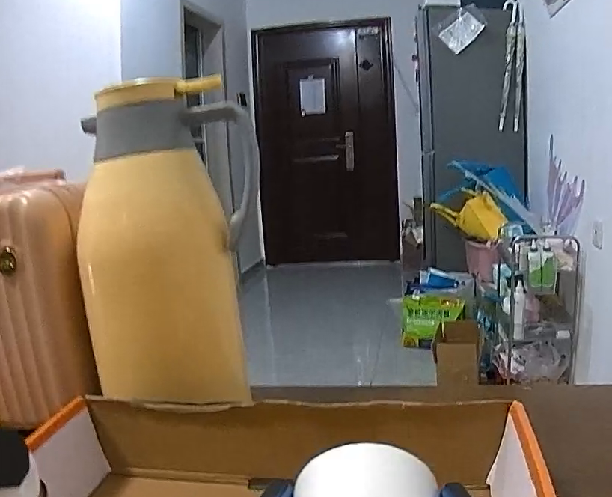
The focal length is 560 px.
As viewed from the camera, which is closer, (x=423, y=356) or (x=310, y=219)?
(x=423, y=356)

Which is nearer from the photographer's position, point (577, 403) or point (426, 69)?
point (577, 403)

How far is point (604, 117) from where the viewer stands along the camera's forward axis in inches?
61.02

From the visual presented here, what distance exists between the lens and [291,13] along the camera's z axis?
14.890 ft

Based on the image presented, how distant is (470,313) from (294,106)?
2751mm

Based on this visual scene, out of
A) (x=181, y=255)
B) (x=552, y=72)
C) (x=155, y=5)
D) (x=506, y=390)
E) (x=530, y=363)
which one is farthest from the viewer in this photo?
(x=155, y=5)

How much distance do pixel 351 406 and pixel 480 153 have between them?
2699 millimetres

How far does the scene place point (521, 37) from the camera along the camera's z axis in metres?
2.65

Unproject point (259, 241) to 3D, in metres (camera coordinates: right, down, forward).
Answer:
(-0.399, -0.066, 4.849)

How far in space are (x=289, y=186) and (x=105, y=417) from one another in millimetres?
4437

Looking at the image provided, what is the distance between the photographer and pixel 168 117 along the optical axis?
0.45 metres

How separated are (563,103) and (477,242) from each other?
820 millimetres

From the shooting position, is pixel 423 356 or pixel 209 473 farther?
pixel 423 356

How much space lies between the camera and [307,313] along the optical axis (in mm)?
3584

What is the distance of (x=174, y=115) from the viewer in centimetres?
45.5

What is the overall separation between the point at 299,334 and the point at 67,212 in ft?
9.11

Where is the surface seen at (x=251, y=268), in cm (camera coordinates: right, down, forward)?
(-46.1, 16.0, 468.6)

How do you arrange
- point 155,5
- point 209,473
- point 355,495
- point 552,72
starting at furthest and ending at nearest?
point 155,5 → point 552,72 → point 209,473 → point 355,495

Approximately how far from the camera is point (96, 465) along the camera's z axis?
15.71 inches

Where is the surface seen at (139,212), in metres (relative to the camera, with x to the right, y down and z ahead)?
(-0.134, -0.033, 0.439)

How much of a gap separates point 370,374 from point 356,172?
7.989 ft

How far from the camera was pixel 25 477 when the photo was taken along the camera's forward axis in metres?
0.15

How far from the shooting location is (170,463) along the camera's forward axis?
1.313 ft
